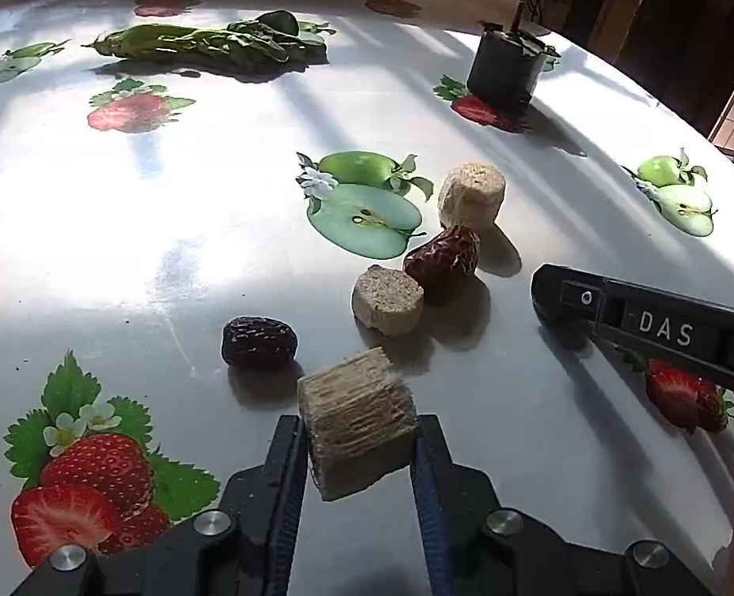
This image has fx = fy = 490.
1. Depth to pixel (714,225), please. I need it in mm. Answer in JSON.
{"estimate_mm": 307}
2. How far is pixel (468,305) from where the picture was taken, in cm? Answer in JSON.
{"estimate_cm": 21.8}
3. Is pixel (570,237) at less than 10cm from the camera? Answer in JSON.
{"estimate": false}
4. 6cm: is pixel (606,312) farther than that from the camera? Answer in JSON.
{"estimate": true}
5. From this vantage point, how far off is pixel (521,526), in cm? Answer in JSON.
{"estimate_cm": 7.6}
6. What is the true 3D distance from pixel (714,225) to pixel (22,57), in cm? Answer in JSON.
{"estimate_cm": 62.5}
